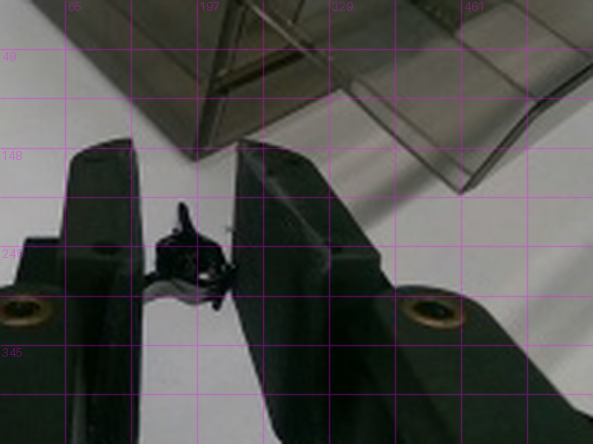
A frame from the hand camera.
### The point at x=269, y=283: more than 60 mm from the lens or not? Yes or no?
yes

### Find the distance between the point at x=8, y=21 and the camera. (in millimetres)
279 mm

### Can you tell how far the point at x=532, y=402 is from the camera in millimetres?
67 mm

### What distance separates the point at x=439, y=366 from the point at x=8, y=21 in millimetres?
265 mm

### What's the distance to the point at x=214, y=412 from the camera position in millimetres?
201 mm

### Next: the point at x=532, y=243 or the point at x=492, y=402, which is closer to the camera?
the point at x=492, y=402

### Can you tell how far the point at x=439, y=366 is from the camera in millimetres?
70 mm

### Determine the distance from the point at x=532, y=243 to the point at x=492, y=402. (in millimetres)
217 mm

